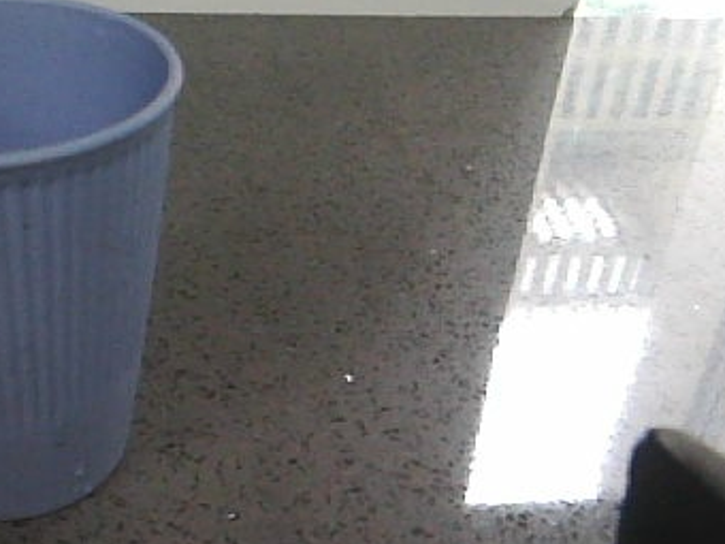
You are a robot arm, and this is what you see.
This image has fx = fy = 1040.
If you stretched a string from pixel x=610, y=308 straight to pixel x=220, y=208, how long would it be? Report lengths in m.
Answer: Around 0.139 metres.
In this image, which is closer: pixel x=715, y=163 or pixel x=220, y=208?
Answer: Pixel x=220, y=208.
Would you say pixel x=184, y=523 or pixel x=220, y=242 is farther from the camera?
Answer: Pixel x=220, y=242.
